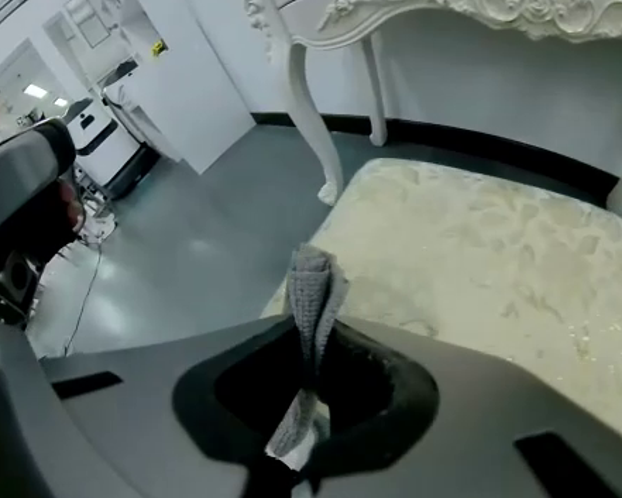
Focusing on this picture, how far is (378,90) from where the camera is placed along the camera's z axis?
0.604m

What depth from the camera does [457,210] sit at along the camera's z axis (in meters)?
0.154

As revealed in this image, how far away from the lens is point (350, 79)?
687mm

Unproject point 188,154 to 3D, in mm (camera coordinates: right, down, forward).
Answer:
(-806, -584, 1184)

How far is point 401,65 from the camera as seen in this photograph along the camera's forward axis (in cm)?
52.2

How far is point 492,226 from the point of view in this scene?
136 millimetres

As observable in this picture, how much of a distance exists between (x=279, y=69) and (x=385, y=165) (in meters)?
0.359

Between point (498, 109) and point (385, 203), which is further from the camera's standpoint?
point (498, 109)

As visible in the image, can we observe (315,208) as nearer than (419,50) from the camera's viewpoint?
No

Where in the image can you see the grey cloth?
[313,295]

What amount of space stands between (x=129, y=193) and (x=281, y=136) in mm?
1851

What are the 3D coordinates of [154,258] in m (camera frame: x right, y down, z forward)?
(-0.923, 0.088, 1.122)

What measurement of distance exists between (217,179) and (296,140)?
54.9 centimetres

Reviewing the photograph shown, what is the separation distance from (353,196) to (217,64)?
1.502 m

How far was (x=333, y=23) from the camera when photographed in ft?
0.682

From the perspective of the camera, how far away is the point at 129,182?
5.681 feet

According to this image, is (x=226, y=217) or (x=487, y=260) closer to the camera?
(x=487, y=260)

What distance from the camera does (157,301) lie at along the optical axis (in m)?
0.971
